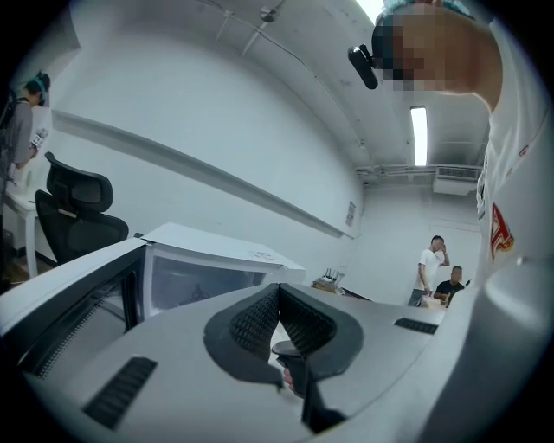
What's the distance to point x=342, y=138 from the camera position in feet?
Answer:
From the lens, point x=342, y=138 is about 6.8 ft away.
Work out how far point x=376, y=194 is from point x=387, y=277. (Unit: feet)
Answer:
From point x=376, y=194 to point x=387, y=277 it is 6.9 ft.
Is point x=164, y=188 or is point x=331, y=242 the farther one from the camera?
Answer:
Of point x=164, y=188 and point x=331, y=242, the more remote from the camera is point x=331, y=242.
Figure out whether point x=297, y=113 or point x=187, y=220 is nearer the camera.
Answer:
Measured from the camera, the closer of point x=187, y=220 and point x=297, y=113 is point x=187, y=220.
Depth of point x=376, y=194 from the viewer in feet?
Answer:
Judging by eye, point x=376, y=194 is 9.7 ft from the camera.
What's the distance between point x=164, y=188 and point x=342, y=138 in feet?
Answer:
The estimated distance from point x=342, y=138 to point x=164, y=188 is 9.3 ft.
